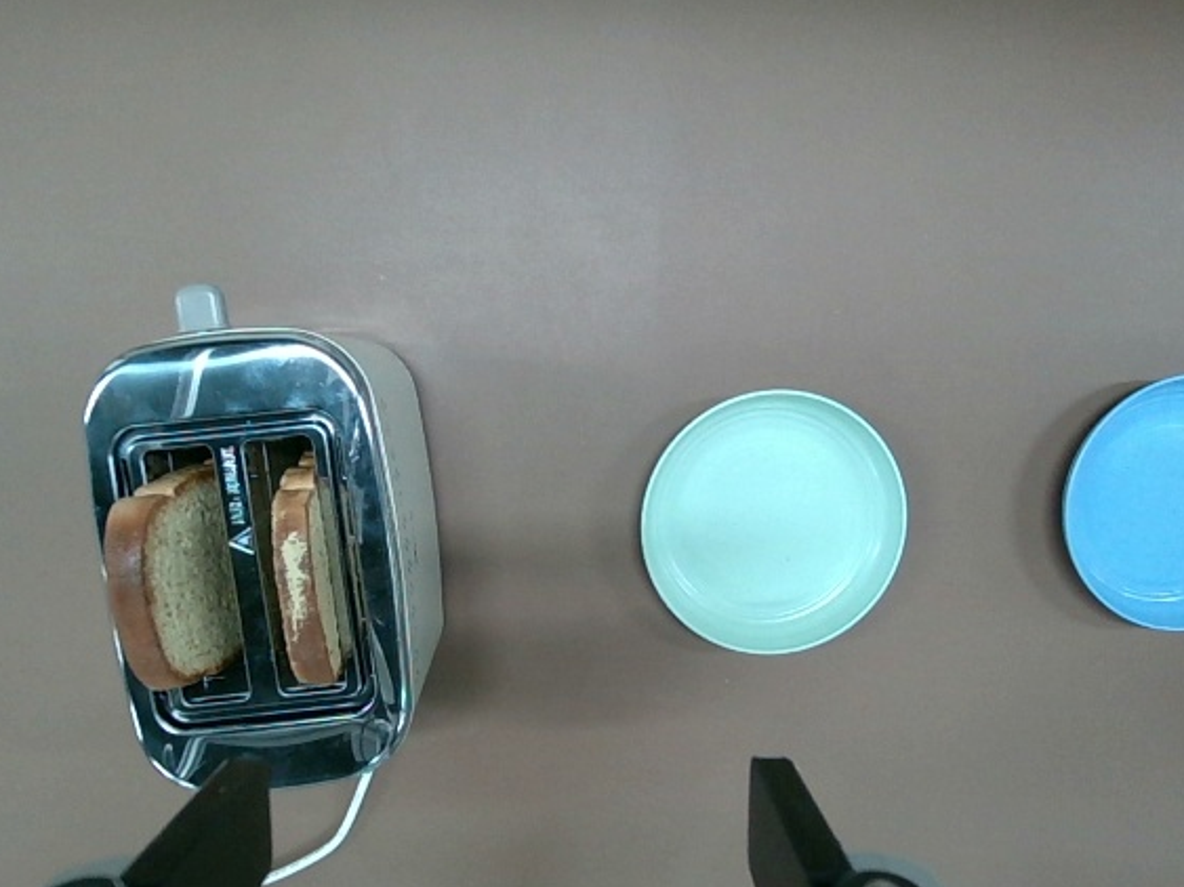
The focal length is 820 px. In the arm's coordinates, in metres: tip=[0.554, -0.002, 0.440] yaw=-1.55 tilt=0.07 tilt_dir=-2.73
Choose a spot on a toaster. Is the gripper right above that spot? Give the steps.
Toaster: at (242, 400)
Where the gripper would land: (534, 458)
Gap right in the picture ≈ -0.145 m
Gap up in the picture ≈ 0.060 m
Picture right, in the arm's axes = (cos(yaw), sin(yaw)) = (cos(-1.55), sin(-1.55)) = (0.021, -1.000)
Picture up, in the arm's axes = (-sin(yaw), cos(yaw)) = (1.000, 0.021)
Move = gap right * picture right + gap up * picture up = -0.145 * (0.021, -1.000) + 0.060 * (1.000, 0.021) = (0.057, 0.146) m
Goal = tip + move = (0.554, -0.002) + (0.057, 0.146) = (0.611, 0.144) m
Distance to move = sqrt(0.057^2 + 0.146^2) = 0.157 m
Lined up (within 0.02 m)? 0.157 >= 0.02, so no
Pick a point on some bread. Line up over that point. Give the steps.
Bread: at (167, 558)
Where the gripper would land: (534, 458)
Gap right in the picture ≈ -0.178 m
Gap up in the picture ≈ -0.014 m
Picture right, in the arm's axes = (cos(yaw), sin(yaw)) = (cos(-1.55), sin(-1.55)) = (0.021, -1.000)
Picture up, in the arm's axes = (-sin(yaw), cos(yaw)) = (1.000, 0.021)
Move = gap right * picture right + gap up * picture up = -0.178 * (0.021, -1.000) + (-0.014) * (1.000, 0.021) = (-0.018, 0.178) m
Goal = tip + move = (0.554, -0.002) + (-0.018, 0.178) = (0.536, 0.176) m
Distance to move = sqrt((-0.018)^2 + 0.178^2) = 0.179 m
Lined up before the move (within 0.02 m)? 0.179 >= 0.02, so no
